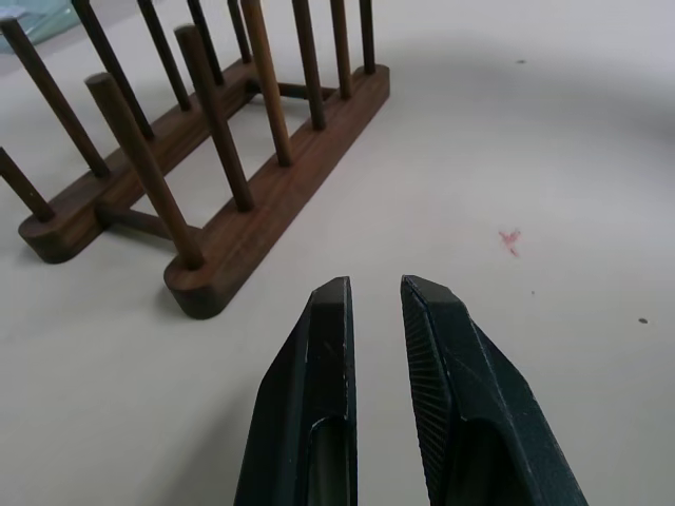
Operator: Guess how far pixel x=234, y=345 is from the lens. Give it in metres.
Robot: That's 0.161 metres.
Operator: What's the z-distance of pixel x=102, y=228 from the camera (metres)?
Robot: Roughly 0.222 metres from the viewpoint.
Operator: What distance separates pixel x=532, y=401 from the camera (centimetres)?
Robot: Estimated at 6.4 centimetres.
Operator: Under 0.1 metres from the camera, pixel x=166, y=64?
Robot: No.
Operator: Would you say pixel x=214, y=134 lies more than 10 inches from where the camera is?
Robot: No.
